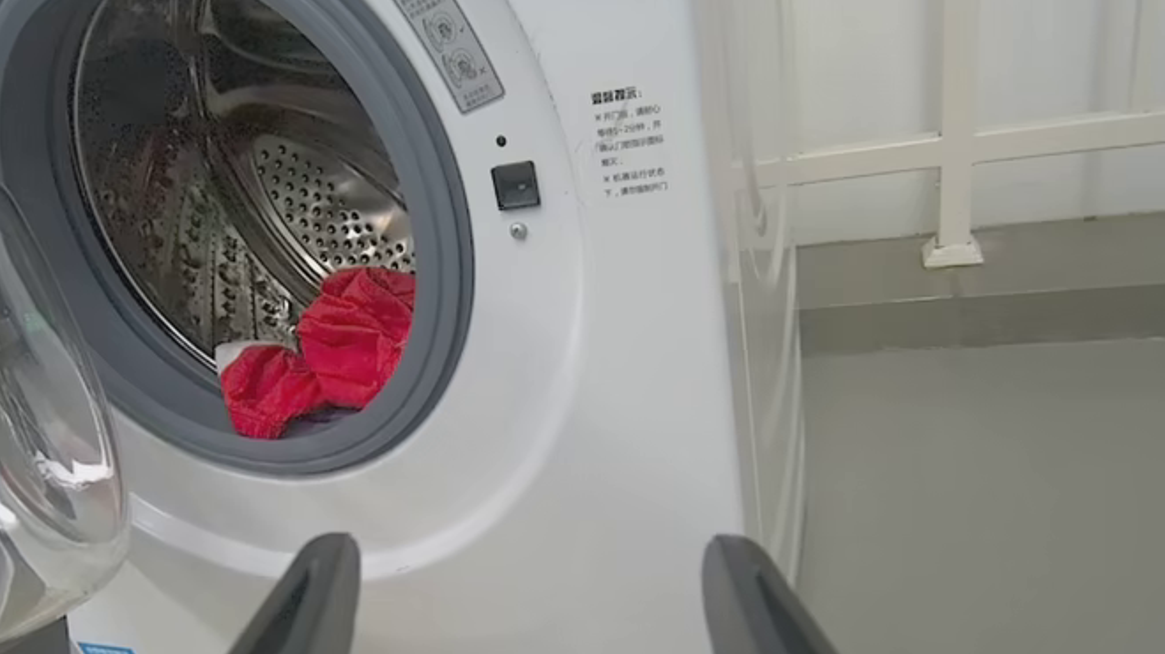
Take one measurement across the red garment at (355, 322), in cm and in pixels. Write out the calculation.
Actual span ≈ 9.5 cm
Edge pixels: (325, 398), (378, 269)
Span in the image = √((378 − 325)² + (398 − 269)²) = 139 px
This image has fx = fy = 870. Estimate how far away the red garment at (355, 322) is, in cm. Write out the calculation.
Depth = focal length × actual span ÷ span in the image = 870 × 9.5 ÷ 139 = 59.5 cm
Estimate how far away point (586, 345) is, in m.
0.423
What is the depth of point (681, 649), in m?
0.505
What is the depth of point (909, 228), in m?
1.160
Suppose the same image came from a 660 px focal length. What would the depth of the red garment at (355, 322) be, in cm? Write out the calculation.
Depth = focal length × actual span ÷ span in the image = 660 × 9.5 ÷ 139 = 45.1 cm
